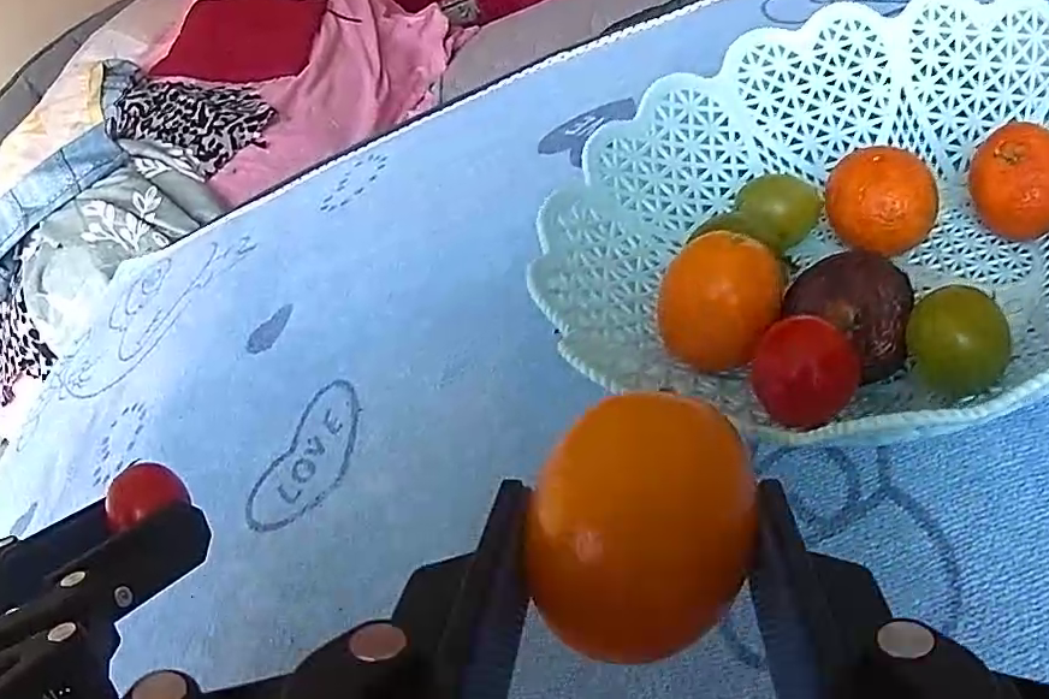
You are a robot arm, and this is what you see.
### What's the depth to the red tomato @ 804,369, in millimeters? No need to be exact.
The depth is 183 mm.

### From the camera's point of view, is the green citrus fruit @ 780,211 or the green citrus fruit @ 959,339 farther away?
Probably the green citrus fruit @ 780,211.

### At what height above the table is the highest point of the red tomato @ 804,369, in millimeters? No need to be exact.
Its top is 36 mm up.

